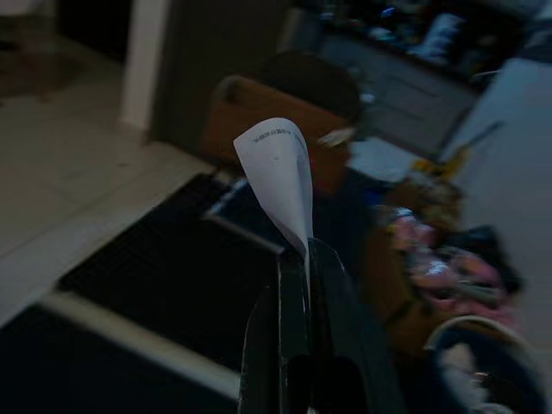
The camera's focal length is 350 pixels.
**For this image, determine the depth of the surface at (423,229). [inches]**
approximately 49.1 inches

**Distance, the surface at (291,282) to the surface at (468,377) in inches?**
approximately 42.3 inches

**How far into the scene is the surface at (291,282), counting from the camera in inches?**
approximately 3.1 inches

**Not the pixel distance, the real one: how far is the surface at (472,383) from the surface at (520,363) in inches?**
approximately 6.2 inches

